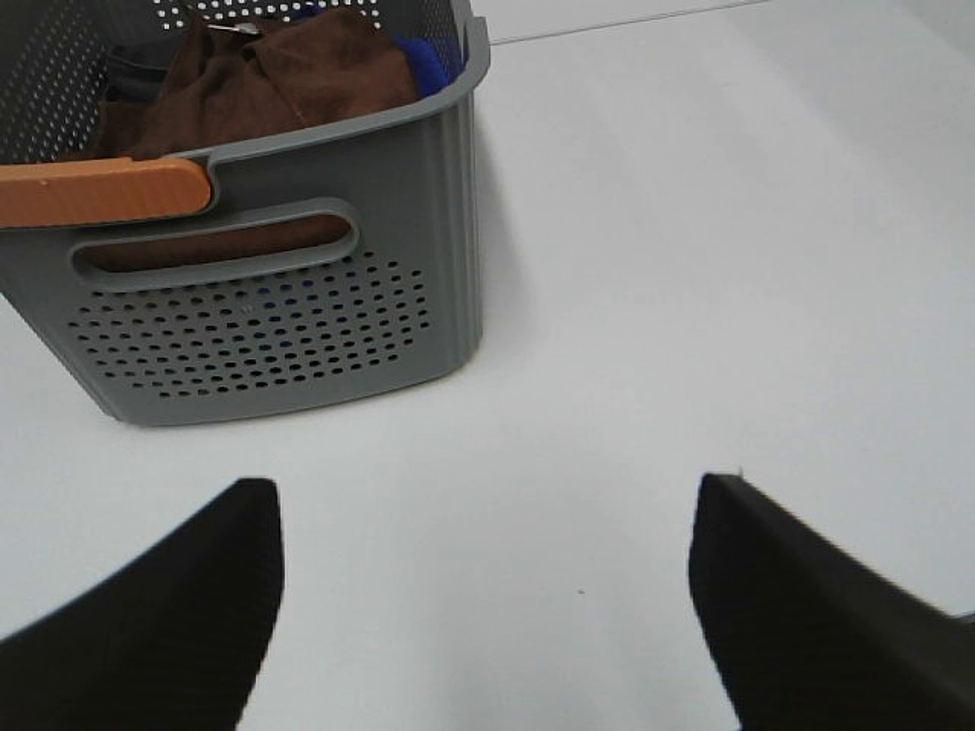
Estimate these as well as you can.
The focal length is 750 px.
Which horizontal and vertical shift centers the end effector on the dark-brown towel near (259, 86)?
Getting the TCP in line with the dark-brown towel near (259, 86) takes 12.9 centimeters left and 4.9 centimeters up.
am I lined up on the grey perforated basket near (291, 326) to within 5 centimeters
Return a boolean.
False
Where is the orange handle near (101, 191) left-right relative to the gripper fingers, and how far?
To line the gripper up with the orange handle near (101, 191), it needs to move 14.1 centimeters left.
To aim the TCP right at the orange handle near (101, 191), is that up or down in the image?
The gripper, to aim squarely at the orange handle near (101, 191), must move in the image up.
